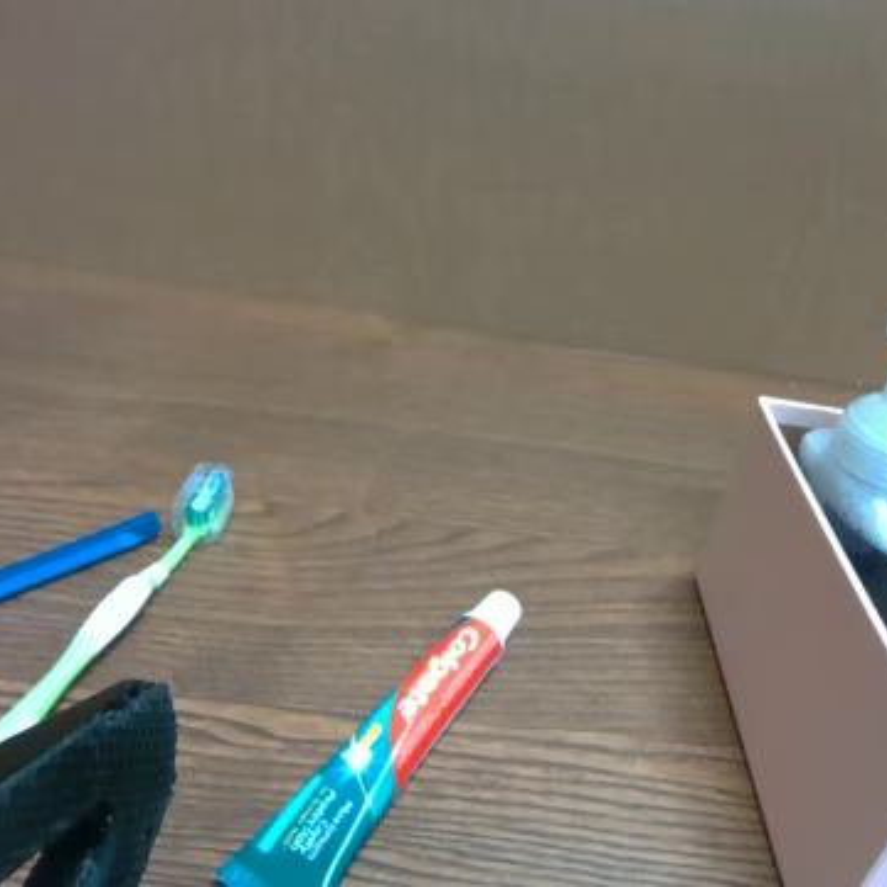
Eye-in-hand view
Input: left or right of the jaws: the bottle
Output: Right
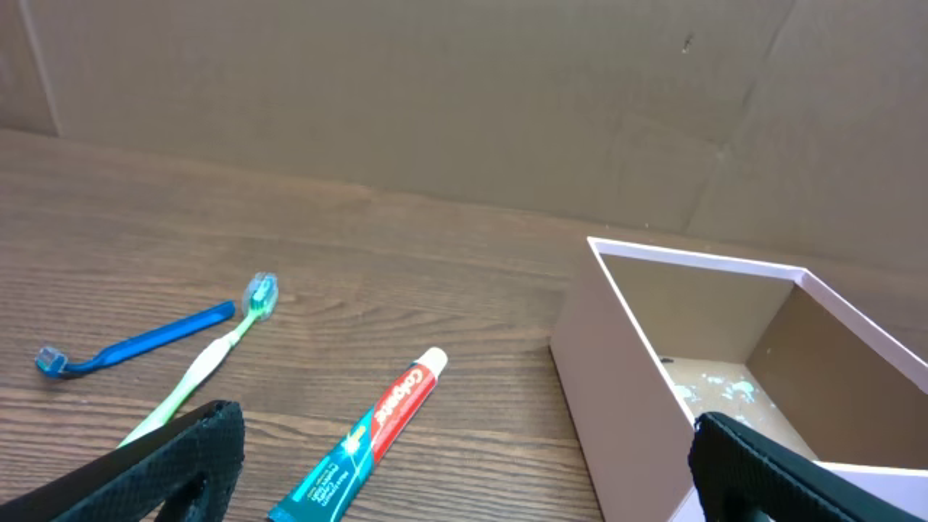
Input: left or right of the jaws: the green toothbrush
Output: Left
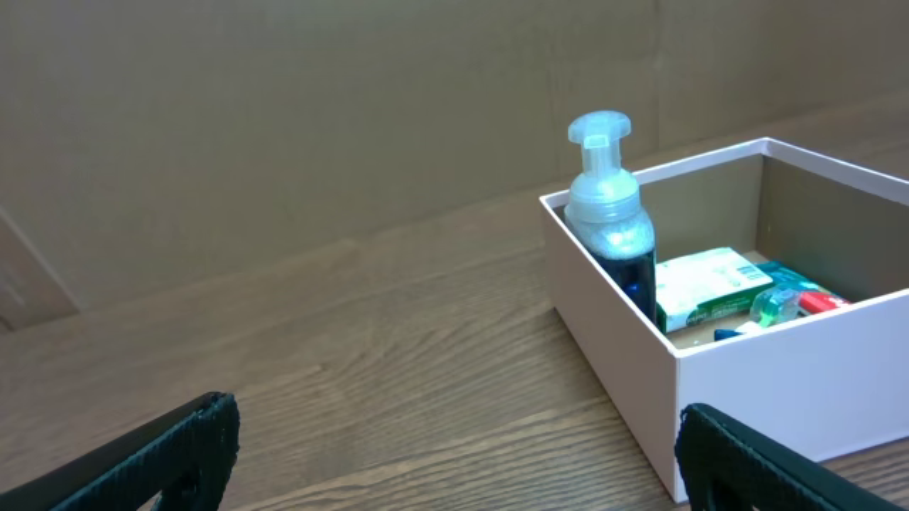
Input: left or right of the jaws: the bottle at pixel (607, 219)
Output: Right
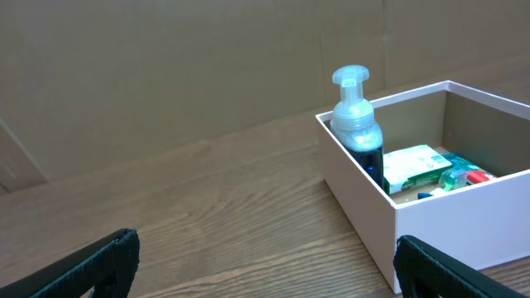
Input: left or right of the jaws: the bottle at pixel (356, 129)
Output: Right
